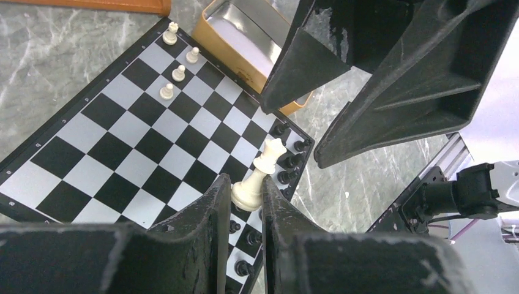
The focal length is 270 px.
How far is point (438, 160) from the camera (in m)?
0.632
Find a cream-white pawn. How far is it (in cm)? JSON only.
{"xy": [191, 56], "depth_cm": 34.6}
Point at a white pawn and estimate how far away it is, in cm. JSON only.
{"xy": [170, 33], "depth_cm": 33.5}
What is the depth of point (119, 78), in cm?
30.0
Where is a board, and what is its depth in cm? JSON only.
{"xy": [130, 152], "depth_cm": 28.6}
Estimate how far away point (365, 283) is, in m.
0.031
